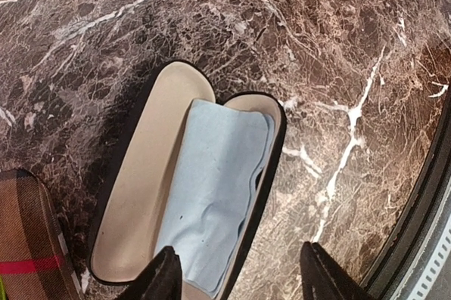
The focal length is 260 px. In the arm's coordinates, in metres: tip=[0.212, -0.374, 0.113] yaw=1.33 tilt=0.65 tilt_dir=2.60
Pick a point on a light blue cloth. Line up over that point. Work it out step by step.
Light blue cloth: at (225, 145)
Spot straight below the gripper: (216, 222)
Error right in the image ≈ 0.009 m
Error up in the image ≈ 0.054 m
Image right, in the arm's axes = (cos(yaw), sin(yaw)) = (cos(1.33), sin(1.33)) = (0.238, 0.971)
Image up, in the arm's axes = (-sin(yaw), cos(yaw)) = (-0.971, 0.238)
Move = error right · image right + error up · image up = 0.009 · (0.238, 0.971) + 0.054 · (-0.971, 0.238) = (-0.050, 0.022) m
New position = tip + move = (0.212, -0.374) + (-0.050, 0.022) = (0.162, -0.352) m
Length of the move = √((-0.050)² + 0.022²) = 0.055 m
Already lined up (within 0.02 m)? 0.055 ≥ 0.02, so no
